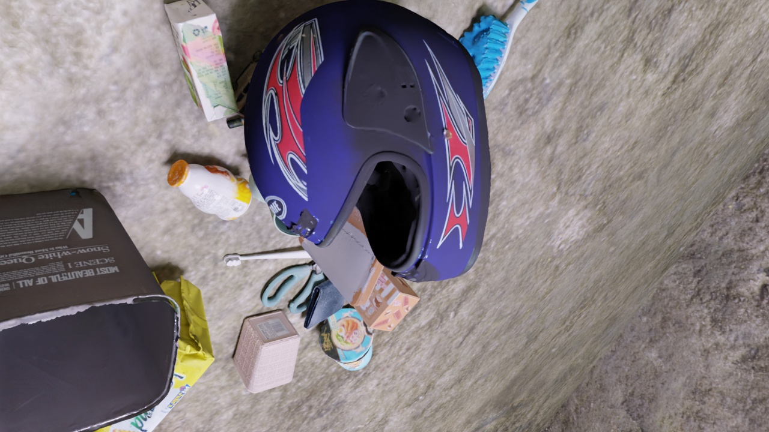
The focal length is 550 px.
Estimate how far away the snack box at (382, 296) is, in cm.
108.8
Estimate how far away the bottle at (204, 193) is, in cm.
71.2
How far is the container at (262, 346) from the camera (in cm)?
98.9
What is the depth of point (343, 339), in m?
1.075
